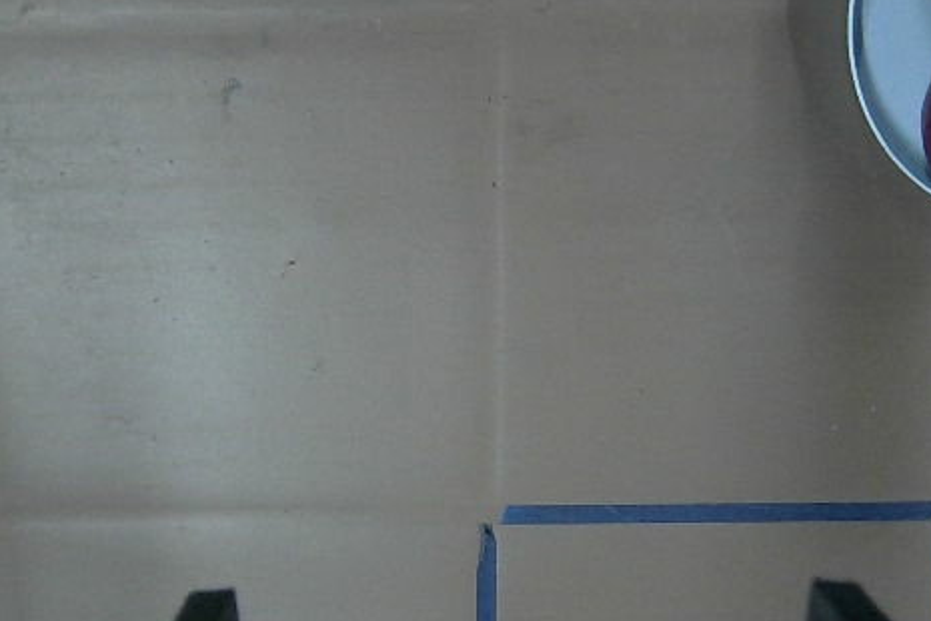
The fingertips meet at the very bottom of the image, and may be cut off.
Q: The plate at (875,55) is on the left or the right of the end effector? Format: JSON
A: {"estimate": "right"}
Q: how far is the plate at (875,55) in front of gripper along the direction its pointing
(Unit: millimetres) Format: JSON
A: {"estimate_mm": 261}
